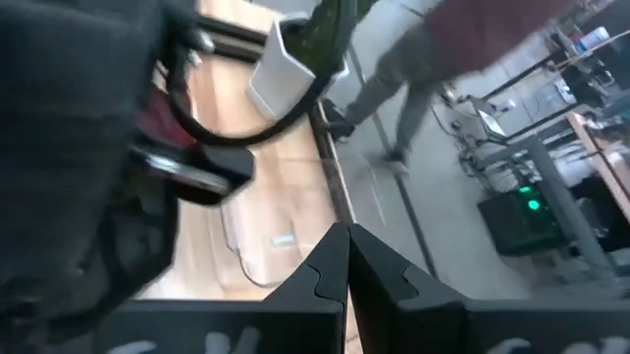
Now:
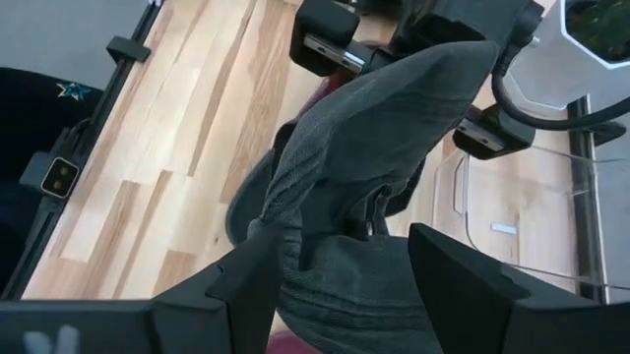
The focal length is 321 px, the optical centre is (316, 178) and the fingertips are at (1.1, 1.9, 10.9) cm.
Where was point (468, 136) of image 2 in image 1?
[182, 182]
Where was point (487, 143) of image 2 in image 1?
[207, 185]
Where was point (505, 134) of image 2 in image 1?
[222, 169]
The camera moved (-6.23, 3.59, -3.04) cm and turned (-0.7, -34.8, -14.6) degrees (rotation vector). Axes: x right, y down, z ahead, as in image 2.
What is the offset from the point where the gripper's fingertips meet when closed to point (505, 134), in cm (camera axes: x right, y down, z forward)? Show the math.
In image 1: (222, 169)
Lens distortion: small
With the camera's turn undone = (222, 169) rotated by (0.7, 34.8, 14.6) degrees = (427, 167)
Disparity in x = 427 - 505 = -78 px
Pixels from centre = 427 - 316 = 111 px
Depth = (focal length · move right - pixels from centre · move ahead) / disparity = (321 · (-6.23) - 111 · (-3.04)) / (-78) = (-1999.83 - (-337.44)) / (-78) = -1662.39 / (-78) = 21.3 cm
Right of the camera ≈ 12.7 cm
Down from the camera ≈ -3.0 cm
From the fingertips = (right, down, depth) - fingertips = (12.7, -3.0, 21.3) - (1.1, 1.9, 10.9) = (11.6, -4.9, 10.4) cm
Between the fingers? no
